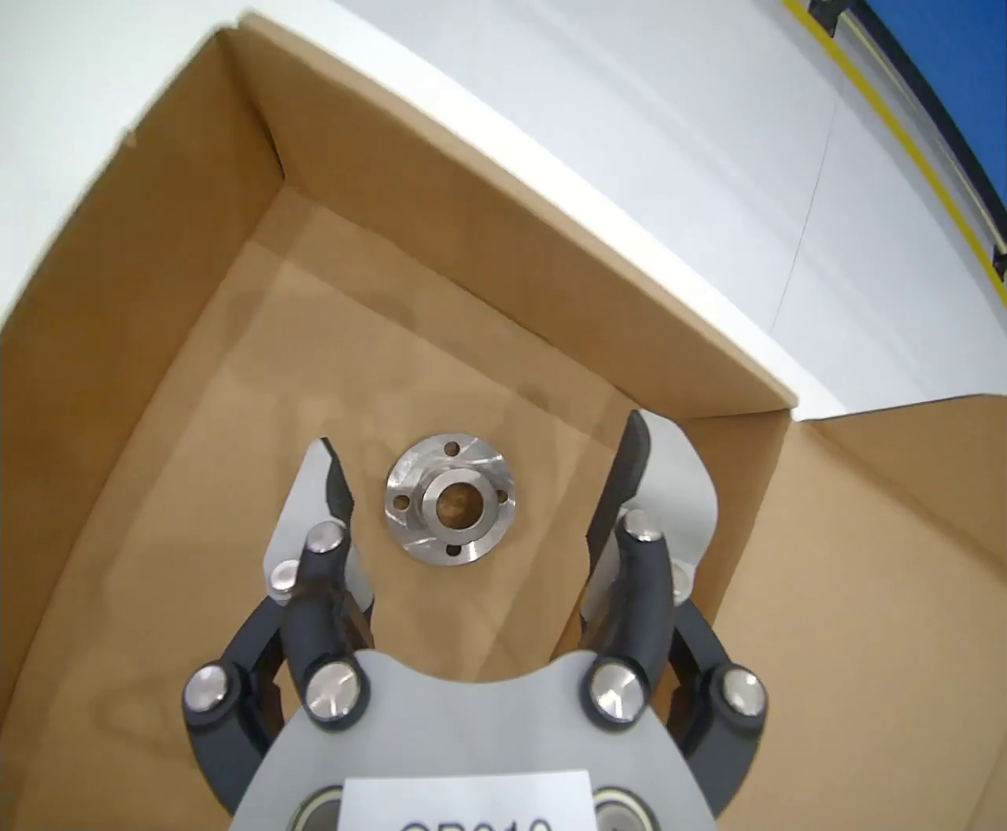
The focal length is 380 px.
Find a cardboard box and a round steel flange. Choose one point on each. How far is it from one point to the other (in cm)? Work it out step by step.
Cardboard box: at (288, 260), depth: about 13.9 cm
Round steel flange: at (449, 497), depth: about 15.2 cm
Gap in the image plane: about 10.9 cm
Depth gap = 15.2 - 13.9 = 1.3 cm
Distance = sqrt(gap in the image plane^2 + depth gap^2) = sqrt(10.9^2 + 1.3^2) = 11.0 cm
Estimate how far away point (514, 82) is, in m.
0.601
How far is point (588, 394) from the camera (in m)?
0.171
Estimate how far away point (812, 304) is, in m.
0.784
